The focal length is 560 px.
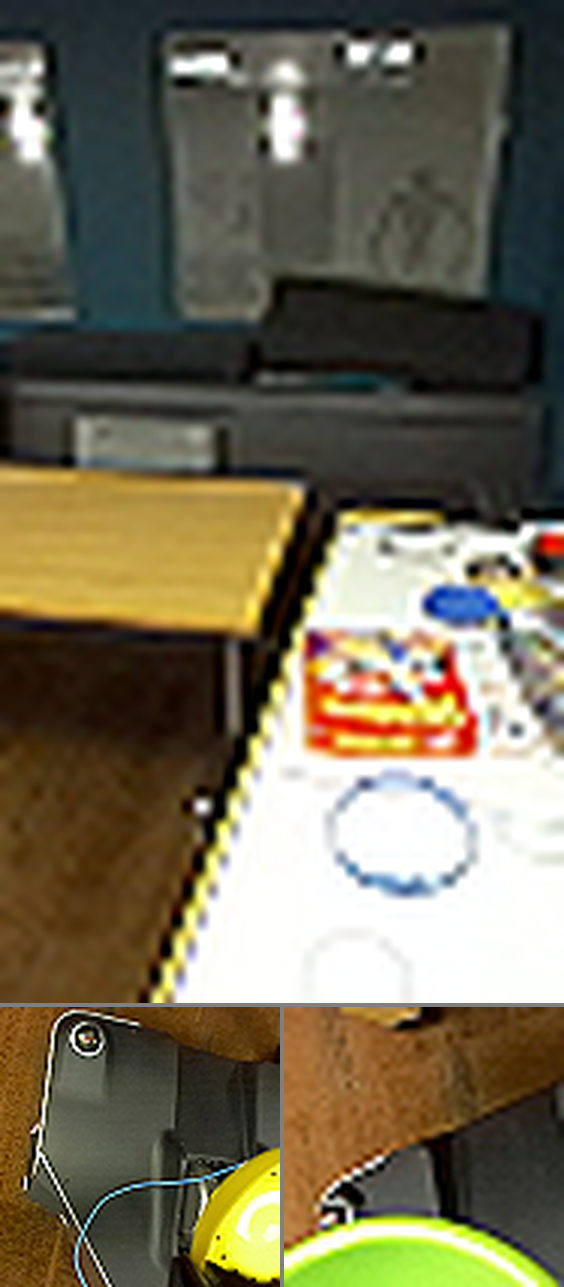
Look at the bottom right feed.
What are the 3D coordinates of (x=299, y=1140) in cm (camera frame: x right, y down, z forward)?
(-26.9, -1.0, 132.9)

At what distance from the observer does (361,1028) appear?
119.9 cm

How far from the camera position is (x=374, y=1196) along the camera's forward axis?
77.6 centimetres

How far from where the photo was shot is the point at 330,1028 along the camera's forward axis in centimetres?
126.6

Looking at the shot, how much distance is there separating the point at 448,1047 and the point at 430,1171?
15.39 inches

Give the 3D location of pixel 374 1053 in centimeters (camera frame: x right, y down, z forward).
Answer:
(-9.2, -18.3, 117.5)

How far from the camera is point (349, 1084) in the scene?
4.005 feet

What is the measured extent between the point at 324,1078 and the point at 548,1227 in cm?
77.8

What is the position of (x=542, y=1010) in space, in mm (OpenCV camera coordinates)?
(193, -222, 914)

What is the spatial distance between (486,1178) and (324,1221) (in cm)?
24.9

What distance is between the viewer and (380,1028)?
1.163 metres

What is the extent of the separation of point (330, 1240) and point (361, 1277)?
0.024m

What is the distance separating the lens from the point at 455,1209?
71.1 cm

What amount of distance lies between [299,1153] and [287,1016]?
30.9 cm

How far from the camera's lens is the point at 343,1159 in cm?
122.7

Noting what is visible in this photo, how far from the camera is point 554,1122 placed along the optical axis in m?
0.630

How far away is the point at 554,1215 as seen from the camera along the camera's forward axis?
612 mm
